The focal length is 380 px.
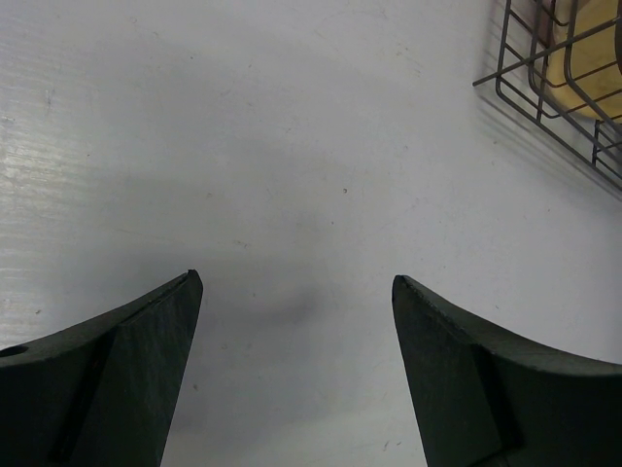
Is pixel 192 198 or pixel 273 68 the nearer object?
pixel 192 198

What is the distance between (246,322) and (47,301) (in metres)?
0.093

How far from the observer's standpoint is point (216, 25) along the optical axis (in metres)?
0.197

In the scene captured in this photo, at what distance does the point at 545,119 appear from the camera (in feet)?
1.217

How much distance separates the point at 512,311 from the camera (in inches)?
13.63

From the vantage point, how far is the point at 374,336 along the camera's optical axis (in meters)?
0.257

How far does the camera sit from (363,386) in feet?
0.830

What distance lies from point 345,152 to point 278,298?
10.1 cm

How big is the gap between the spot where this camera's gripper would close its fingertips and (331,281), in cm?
9.1

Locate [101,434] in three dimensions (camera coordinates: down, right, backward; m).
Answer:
(0.043, -0.045, -0.081)

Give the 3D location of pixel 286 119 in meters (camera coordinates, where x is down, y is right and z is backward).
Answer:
(-0.067, -0.013, -0.219)

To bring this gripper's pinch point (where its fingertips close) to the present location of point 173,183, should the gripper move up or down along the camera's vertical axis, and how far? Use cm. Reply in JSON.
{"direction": "up", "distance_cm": 4.3}

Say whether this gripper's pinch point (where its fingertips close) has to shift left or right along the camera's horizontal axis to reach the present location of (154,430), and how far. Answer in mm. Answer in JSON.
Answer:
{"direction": "left", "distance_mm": 38}

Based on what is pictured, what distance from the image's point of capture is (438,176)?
29.0cm

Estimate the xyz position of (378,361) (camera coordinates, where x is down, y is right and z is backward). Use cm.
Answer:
(8.6, 4.7, -26.0)

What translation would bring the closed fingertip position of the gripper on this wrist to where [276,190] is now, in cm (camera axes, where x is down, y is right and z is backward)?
(-4.4, -1.3, -6.7)

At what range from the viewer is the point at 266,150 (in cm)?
21.3

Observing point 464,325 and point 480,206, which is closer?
point 464,325

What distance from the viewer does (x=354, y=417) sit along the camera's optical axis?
0.815 feet

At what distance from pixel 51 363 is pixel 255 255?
0.145 meters

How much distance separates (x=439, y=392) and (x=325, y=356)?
0.476ft

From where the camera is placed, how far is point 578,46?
1.027 feet

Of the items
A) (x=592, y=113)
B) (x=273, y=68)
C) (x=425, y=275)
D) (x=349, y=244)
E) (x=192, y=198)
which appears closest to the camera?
(x=192, y=198)

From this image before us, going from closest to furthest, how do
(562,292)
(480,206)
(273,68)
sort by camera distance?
(273,68)
(480,206)
(562,292)

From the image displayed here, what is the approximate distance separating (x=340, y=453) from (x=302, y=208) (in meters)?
0.159

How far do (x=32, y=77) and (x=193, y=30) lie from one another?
0.076 m

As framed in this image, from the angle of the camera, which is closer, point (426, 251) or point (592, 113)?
point (426, 251)
